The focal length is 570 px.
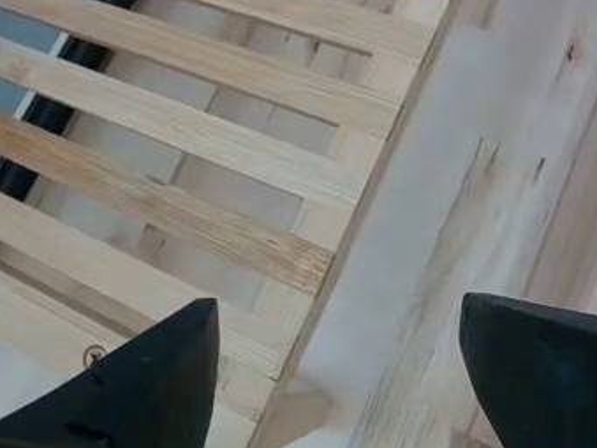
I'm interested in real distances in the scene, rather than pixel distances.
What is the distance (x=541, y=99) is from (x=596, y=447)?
324mm

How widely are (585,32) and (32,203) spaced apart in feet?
1.286

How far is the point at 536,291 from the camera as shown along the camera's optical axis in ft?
1.065

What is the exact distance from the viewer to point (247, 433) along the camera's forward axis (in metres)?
0.166

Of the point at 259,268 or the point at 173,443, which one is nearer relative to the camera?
the point at 173,443

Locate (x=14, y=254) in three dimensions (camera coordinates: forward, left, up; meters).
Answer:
(0.201, 0.102, -0.011)

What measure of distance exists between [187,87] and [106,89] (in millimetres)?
222

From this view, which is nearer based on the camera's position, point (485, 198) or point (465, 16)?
point (485, 198)

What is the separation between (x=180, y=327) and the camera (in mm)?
90

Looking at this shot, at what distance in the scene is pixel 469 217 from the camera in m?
0.343

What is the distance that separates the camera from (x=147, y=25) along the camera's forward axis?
7.92 inches

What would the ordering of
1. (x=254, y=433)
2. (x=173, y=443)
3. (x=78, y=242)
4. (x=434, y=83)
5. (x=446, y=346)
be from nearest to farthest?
(x=173, y=443) < (x=254, y=433) < (x=78, y=242) < (x=446, y=346) < (x=434, y=83)

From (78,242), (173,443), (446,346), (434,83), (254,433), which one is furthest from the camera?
(434,83)

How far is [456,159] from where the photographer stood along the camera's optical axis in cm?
35.4

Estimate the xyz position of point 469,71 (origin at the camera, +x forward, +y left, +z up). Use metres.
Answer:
(0.369, -0.110, 0.098)

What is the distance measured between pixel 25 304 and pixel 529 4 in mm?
348

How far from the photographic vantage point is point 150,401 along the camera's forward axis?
0.068m

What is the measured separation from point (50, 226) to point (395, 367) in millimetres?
211

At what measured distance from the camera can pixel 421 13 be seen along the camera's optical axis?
186 millimetres

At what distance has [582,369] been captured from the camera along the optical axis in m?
0.071

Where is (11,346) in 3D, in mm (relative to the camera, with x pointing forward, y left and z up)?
(185, 95, -40)

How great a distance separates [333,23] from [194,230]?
0.270 ft

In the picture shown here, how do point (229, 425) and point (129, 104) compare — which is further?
point (129, 104)
